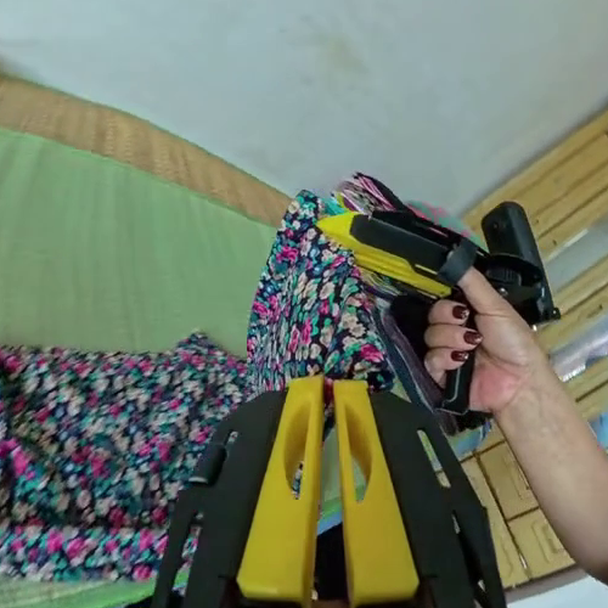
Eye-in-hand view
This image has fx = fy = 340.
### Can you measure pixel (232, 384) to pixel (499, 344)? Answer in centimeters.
30.5 centimeters

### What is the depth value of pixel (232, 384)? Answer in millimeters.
407 millimeters

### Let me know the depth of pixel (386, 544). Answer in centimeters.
5.9 centimeters

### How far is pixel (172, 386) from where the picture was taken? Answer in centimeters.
34.6 centimeters

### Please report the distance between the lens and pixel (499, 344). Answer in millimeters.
210 millimeters

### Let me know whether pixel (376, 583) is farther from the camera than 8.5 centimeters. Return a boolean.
false

